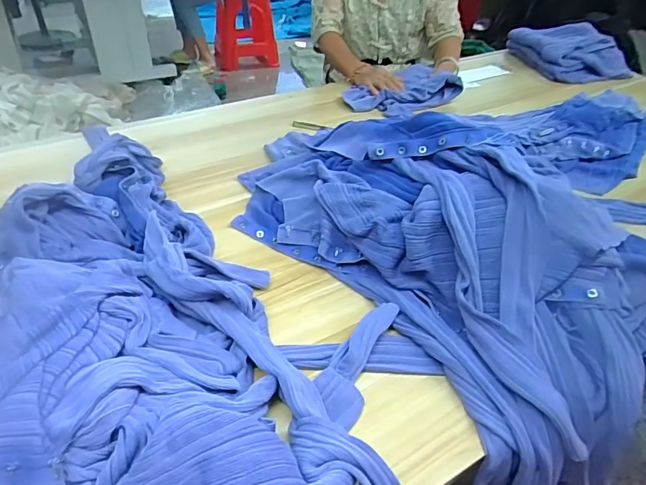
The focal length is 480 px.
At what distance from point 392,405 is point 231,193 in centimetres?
50.1

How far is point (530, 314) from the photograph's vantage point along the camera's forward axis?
58.4 cm

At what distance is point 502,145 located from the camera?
0.72m

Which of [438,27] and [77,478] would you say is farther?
[438,27]

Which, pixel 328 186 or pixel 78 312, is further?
pixel 328 186

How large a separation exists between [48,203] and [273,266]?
1.118 ft

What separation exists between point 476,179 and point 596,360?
0.28 metres

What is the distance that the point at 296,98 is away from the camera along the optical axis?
1259 mm

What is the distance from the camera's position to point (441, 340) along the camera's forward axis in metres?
0.60

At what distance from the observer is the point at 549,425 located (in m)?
0.52

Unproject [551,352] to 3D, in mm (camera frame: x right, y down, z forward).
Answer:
(274, 132, 569)

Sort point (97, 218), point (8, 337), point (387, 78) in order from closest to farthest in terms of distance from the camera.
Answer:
point (8, 337) < point (97, 218) < point (387, 78)

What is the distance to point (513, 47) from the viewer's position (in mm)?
1594

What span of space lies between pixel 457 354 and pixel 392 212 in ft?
0.72

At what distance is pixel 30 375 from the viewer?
47.2cm

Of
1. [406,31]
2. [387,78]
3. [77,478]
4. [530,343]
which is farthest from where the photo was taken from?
[406,31]

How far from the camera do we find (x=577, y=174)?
3.364 feet

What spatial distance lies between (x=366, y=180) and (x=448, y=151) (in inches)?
5.29

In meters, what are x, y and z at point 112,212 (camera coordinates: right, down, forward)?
(-0.328, -0.047, 0.743)

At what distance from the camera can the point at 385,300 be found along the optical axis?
2.222 ft

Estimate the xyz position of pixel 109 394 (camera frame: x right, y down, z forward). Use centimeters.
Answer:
(-21.1, 15.0, 47.0)

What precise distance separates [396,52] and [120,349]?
4.223ft

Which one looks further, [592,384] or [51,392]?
[592,384]
